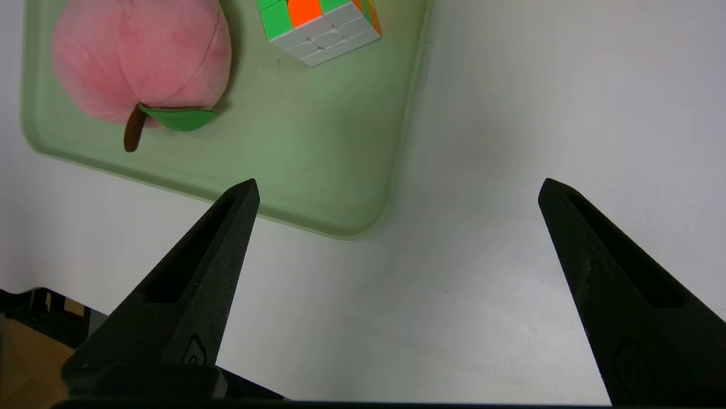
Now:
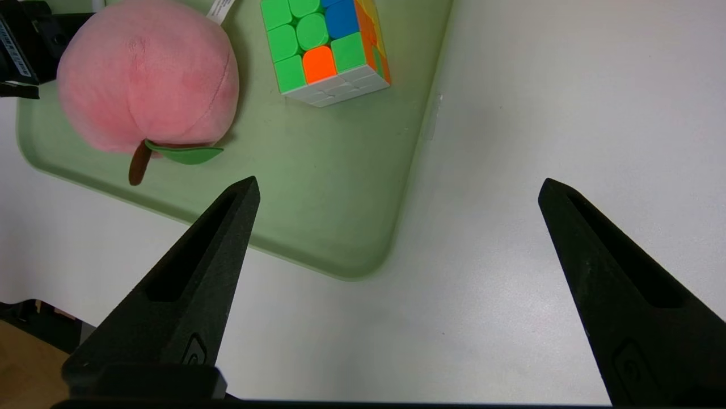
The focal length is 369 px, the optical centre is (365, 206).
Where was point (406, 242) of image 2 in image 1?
[404, 196]
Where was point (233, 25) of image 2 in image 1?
out of view
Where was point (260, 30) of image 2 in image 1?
out of view
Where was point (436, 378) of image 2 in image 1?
[441, 336]
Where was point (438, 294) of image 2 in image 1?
[438, 248]
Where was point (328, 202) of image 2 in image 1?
[324, 162]
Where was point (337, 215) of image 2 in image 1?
[333, 174]
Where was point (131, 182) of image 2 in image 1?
[127, 148]
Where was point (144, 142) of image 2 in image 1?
[138, 106]
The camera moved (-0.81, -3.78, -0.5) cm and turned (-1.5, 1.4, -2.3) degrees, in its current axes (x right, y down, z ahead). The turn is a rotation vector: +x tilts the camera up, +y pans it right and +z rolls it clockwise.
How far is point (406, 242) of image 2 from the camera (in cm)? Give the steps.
Match in image 1: (404, 196)
Lens distortion: small
Without the rotation = (404, 196) rotated by (1.5, -1.4, 2.3) degrees = (396, 188)
Shift in y = 188 - 242 = -54 px
Pixels from centre = 188 - 206 = -18 px
Depth = (focal length * move down - pixels from centre * move ahead) / shift = (369 * (-3.78) - (-18) * (-0.5)) / (-54) = (-1394.82 - 9) / (-54) = -1403.82 / (-54) = 26.0 cm
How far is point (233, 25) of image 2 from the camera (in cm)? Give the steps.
Match in image 1: out of view, so can't triangulate
Depth: about 27.9 cm
